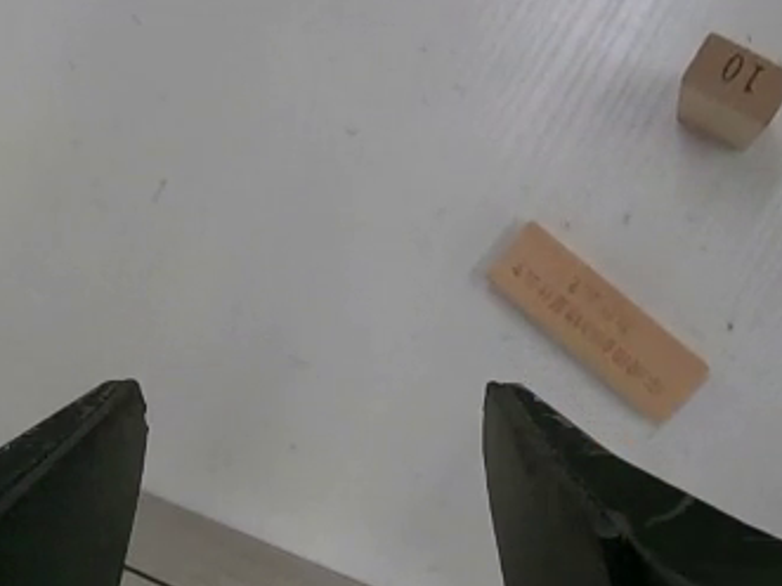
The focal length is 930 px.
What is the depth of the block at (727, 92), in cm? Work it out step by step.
True size ≈ 2.4 cm
Opposite edges: (688, 71), (774, 117)
Apparent size = sqrt((774 - 688)^2 + (117 - 71)^2) = 98 px
Depth = focal length * true size / apparent size = 930 * 2.4 / 98 = 22.8 cm
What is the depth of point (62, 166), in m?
0.38
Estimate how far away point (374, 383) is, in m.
0.34
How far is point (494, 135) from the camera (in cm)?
32.3
